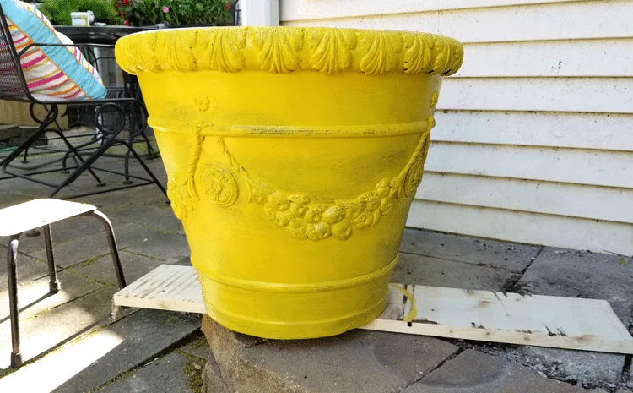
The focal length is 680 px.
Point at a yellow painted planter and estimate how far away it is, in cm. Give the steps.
Pixel: (290, 161)
Endpoints: (273, 27), (313, 336)
Size in pixels = √((313 - 273)² + (336 - 27)²) = 312 px
True size ≈ 44.4 cm
Distance from the camera = focal length · true size / size in pixels = 680 · 44.4 / 312 = 96.8 cm
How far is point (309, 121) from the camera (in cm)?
91.8
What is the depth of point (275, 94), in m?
0.909
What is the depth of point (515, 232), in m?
1.617
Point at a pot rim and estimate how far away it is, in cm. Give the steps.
Pixel: (289, 51)
Endpoints: (115, 49), (462, 51)
Size in pixels = √((462 - 115)² + (51 - 49)²) = 347 px
True size ≈ 45.7 cm
Distance from the camera = focal length · true size / size in pixels = 680 · 45.7 / 347 = 89.6 cm
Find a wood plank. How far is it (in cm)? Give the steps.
Pixel: (165, 291)
Endpoints: (114, 295), (200, 289)
Size in pixels = √((200 - 114)² + (295 - 289)²) = 86 px
True size ≈ 15.7 cm
Distance from the camera = focal length · true size / size in pixels = 680 · 15.7 / 86 = 124.1 cm
